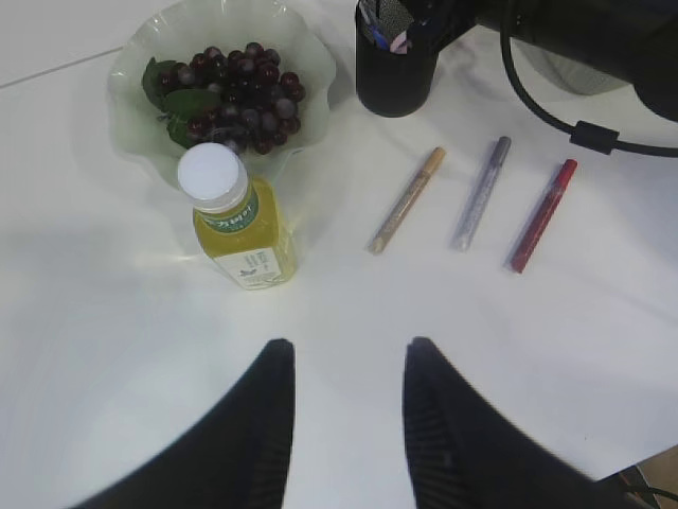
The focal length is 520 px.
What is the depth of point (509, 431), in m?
0.081
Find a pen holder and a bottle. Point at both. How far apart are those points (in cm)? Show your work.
Pen holder: at (392, 82), depth ≈ 48.9 cm
Bottle: at (241, 232), depth ≈ 36.1 cm
Difference in the image plane ≈ 18.5 cm
Depth difference = 48.9 - 36.1 = 12.8 cm
Total distance = √(difference in the image plane² + depth difference²) = √(18.5² + 12.8²) = 22.5 cm
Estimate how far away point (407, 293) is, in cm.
49.3
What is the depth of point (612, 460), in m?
0.447
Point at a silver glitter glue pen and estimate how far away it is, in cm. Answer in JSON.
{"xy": [479, 200], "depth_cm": 51.2}
